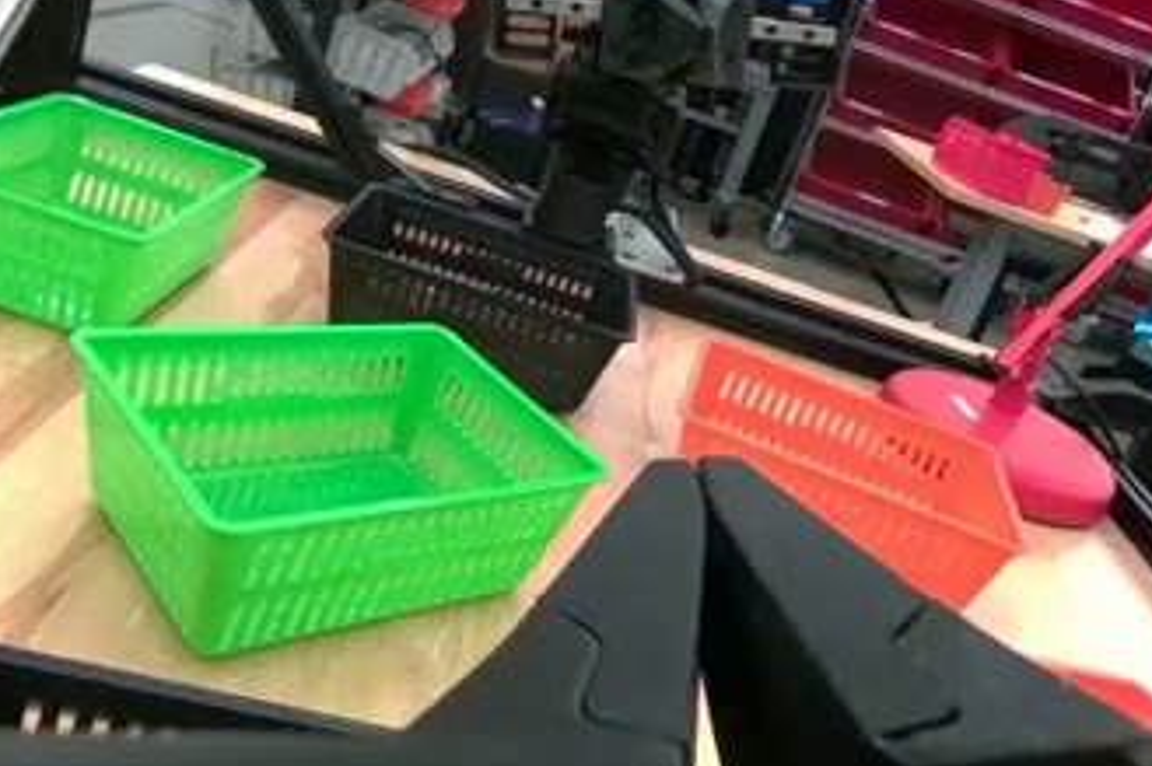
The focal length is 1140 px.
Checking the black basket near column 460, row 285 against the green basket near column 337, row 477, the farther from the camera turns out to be the black basket.
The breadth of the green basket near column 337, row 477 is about 16 cm.
